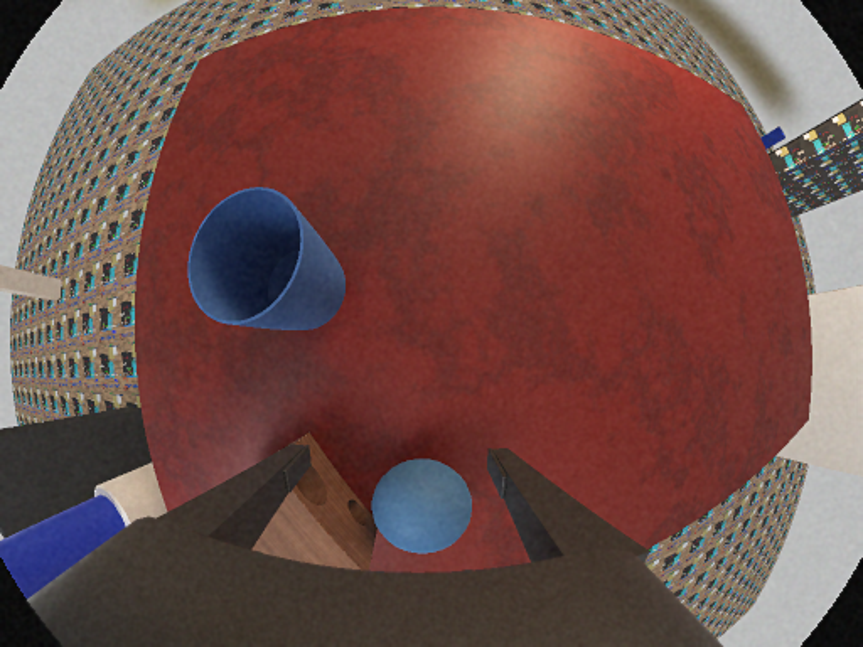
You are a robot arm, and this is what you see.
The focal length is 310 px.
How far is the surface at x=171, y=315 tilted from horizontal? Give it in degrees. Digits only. 0
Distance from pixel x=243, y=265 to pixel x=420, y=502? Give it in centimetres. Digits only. 18.5
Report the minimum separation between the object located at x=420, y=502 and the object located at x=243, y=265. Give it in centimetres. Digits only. 10.8
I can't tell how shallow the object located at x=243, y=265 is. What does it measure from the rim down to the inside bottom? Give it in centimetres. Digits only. 9.2
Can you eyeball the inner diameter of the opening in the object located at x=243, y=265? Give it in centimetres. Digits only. 6.6
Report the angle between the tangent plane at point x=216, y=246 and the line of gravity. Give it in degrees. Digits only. 0
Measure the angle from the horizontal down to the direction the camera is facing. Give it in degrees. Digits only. 85
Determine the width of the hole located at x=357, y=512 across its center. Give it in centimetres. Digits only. 2.2
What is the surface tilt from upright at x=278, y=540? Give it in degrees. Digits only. 90
